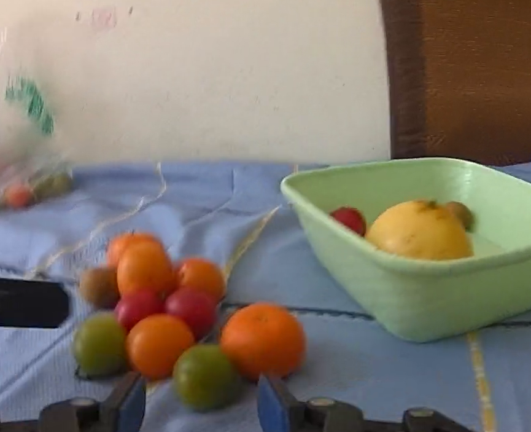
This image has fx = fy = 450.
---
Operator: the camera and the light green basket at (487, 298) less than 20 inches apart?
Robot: Yes.
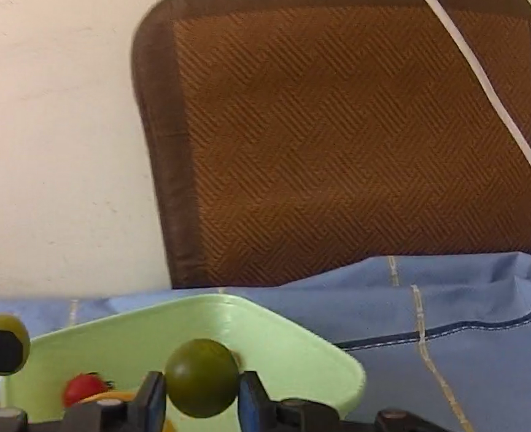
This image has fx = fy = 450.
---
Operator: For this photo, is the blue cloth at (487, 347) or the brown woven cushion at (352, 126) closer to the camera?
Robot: blue cloth
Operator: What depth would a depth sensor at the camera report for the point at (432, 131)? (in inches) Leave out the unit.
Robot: 15.0
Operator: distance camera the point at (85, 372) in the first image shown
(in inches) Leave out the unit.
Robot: 8.1
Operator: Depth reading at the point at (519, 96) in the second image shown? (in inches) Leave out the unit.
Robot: 14.7
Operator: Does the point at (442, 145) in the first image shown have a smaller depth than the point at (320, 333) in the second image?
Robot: No.
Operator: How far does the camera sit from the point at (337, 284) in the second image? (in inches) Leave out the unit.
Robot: 15.5
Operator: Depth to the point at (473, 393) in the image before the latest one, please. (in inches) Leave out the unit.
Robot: 7.2
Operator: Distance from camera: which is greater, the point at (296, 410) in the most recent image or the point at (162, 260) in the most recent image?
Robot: point at (162, 260) in the most recent image
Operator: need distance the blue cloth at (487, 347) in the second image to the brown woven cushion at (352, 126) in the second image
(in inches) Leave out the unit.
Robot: 8.2
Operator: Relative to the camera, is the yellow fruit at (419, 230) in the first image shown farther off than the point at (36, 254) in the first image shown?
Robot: No.
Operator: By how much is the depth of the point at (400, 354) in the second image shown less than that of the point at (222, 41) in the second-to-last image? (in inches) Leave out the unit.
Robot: 6.2
